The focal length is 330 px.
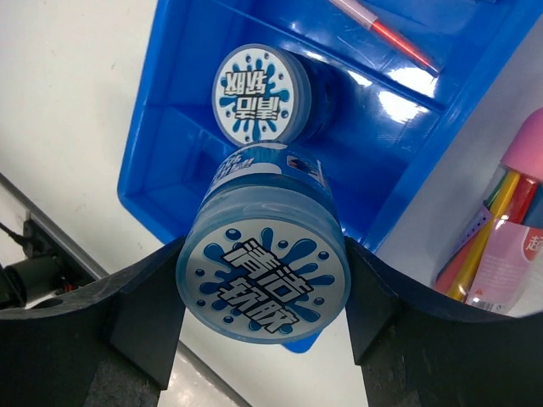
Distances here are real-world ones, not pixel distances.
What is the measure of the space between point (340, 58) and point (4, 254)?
2.326ft

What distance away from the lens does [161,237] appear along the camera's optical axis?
26.2 centimetres

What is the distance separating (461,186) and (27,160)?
1.928 feet

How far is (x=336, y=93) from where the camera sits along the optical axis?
9.41 inches

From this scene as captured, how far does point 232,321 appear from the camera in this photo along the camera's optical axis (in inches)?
4.94

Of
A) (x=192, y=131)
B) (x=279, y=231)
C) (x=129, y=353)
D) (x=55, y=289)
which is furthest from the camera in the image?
(x=55, y=289)

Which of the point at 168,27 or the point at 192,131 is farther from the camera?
the point at 192,131

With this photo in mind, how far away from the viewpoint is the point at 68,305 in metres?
0.072

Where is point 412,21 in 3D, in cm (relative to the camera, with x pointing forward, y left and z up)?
(21.4, -8.7, 11.7)

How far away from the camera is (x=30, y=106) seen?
0.470 metres

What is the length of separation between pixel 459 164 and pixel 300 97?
0.387 ft

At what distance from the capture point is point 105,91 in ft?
1.256

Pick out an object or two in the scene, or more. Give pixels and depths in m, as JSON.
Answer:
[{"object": "pink-copper tube", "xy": [509, 238], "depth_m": 0.182}, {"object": "orange pen", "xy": [382, 29], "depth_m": 0.215}]

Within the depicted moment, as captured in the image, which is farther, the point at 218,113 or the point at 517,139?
the point at 218,113

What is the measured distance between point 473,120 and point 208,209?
187 mm

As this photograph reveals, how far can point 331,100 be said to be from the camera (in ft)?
0.747

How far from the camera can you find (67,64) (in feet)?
1.335

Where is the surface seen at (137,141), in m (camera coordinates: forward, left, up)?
(0.251, 0.107, 0.045)
